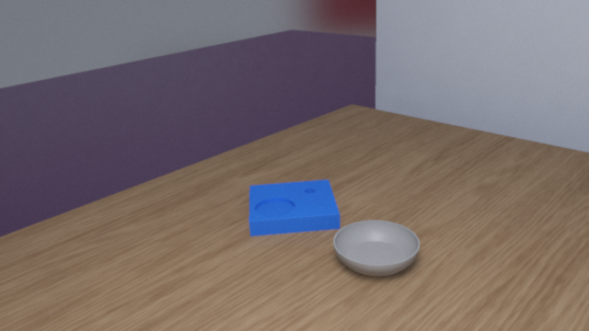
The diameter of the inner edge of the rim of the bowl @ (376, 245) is 8 centimeters.
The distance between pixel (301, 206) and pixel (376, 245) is 11 centimeters.
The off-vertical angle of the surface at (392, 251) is 90°.
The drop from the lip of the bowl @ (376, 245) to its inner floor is 2 centimeters.
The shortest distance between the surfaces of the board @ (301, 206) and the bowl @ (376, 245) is 3 centimeters.
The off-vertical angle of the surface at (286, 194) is 88°.
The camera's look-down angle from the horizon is 23°.
